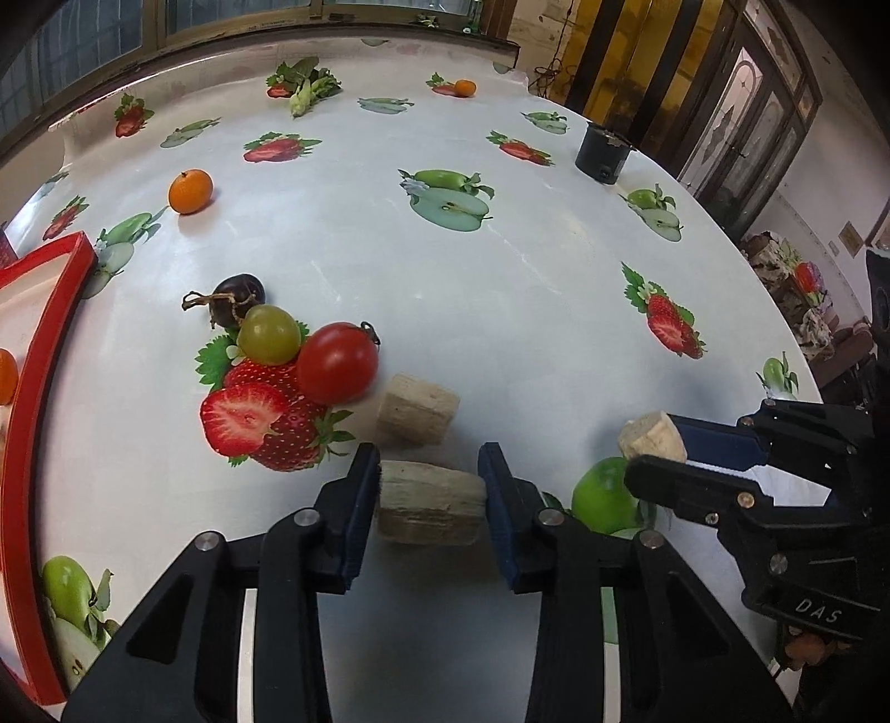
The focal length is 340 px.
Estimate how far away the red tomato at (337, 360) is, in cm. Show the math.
Physical size ~ 3.1 cm
Endpoints: (336, 405), (338, 322)
Apparent size = sqrt((338 - 336)**2 + (405 - 322)**2) = 83 px
Depth = focal length * physical size / apparent size = 340 * 3.1 / 83 = 12.7 cm
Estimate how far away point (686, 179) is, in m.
1.81
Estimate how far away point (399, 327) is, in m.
0.17
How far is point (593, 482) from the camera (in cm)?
13.8
